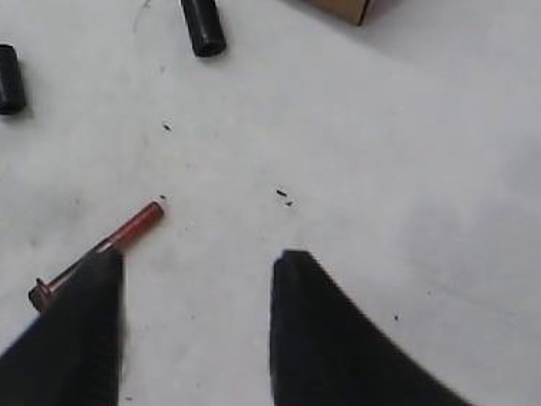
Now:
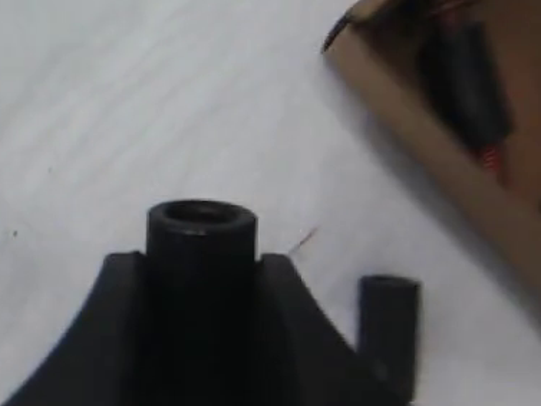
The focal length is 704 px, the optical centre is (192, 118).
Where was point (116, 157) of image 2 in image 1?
out of view
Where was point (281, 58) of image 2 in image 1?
out of view
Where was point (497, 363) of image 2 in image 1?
[270, 29]
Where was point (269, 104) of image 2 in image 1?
out of view
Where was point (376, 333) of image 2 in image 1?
[194, 20]
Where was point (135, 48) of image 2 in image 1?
out of view
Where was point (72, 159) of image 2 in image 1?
out of view
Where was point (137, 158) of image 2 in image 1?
out of view
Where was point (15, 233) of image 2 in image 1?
out of view
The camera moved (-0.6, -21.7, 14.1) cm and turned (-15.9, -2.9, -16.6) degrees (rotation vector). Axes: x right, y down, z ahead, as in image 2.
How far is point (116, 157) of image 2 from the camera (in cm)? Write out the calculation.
In image 1: out of view, so can't triangulate
Depth ≈ 23.5 cm
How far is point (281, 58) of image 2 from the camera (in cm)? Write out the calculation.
In image 1: out of view, so can't triangulate
Depth ≈ 23.4 cm
